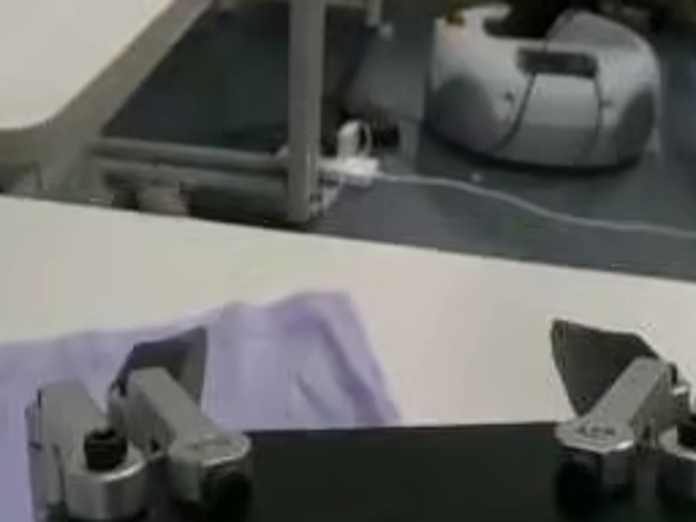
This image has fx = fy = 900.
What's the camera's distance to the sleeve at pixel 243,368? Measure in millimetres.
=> Along the camera's viewing axis, the sleeve at pixel 243,368 is 350 millimetres out.
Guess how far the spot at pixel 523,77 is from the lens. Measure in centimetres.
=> The camera is separated from the spot at pixel 523,77 by 195.8 centimetres.
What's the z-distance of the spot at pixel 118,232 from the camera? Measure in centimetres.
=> The spot at pixel 118,232 appears at a camera distance of 42.3 centimetres.
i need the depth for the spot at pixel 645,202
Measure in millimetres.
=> From where the picture was taken, the spot at pixel 645,202 is about 2048 millimetres away.
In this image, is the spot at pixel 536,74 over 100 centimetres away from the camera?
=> yes
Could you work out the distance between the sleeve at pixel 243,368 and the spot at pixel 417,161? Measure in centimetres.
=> The distance from the sleeve at pixel 243,368 to the spot at pixel 417,161 is 185.0 centimetres.
